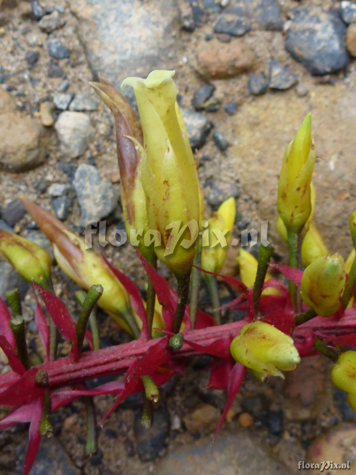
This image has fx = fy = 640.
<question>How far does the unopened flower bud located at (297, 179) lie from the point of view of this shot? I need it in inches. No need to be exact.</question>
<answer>Its depth is about 5 in.</answer>
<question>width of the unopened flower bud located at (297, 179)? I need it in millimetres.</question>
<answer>Around 6 mm, I'd say.</answer>
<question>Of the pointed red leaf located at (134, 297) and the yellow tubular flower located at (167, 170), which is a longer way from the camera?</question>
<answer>The pointed red leaf is more distant.</answer>
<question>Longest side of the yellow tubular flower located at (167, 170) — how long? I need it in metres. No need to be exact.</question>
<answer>0.03 m, roughly.</answer>
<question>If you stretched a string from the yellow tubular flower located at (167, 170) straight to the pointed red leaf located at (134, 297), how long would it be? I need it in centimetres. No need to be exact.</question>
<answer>~3 cm</answer>
